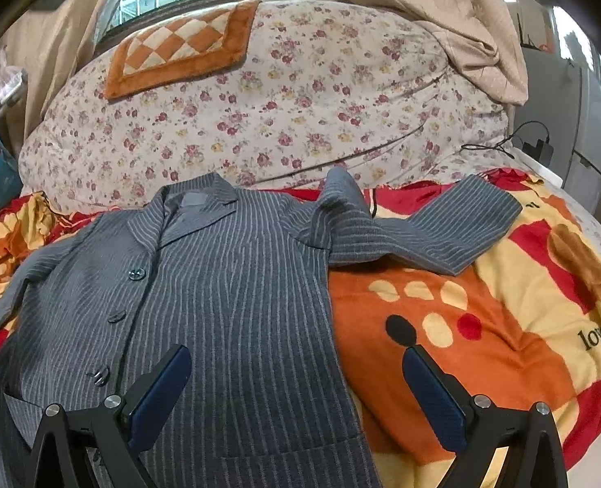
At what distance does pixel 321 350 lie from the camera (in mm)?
168

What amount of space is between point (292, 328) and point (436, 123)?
0.565 metres

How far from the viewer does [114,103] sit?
0.458 m

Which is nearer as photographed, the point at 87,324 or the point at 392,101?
the point at 87,324

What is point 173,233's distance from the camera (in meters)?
0.336

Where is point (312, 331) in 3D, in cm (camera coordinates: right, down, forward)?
(0.9, 6.6, 18.3)

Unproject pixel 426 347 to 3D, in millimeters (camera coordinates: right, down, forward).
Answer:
(108, 85, 182)

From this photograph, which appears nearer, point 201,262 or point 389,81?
point 201,262

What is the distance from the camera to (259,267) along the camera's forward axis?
257 millimetres

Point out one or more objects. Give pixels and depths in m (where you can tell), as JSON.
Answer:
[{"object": "orange checkered mat", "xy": [181, 43]}, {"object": "grey pinstriped jacket", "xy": [225, 296], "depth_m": 0.222}, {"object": "large floral quilt", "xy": [274, 108], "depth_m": 0.502}]

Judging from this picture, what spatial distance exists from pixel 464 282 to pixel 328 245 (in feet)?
0.549

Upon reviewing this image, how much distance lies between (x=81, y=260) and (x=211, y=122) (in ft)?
1.268

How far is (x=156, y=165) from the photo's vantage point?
480mm

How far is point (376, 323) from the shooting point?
0.201 meters

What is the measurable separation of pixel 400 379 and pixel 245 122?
0.530m

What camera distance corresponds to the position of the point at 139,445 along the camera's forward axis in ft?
0.154

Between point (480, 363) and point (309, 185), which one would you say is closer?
point (480, 363)

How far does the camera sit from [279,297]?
217 millimetres
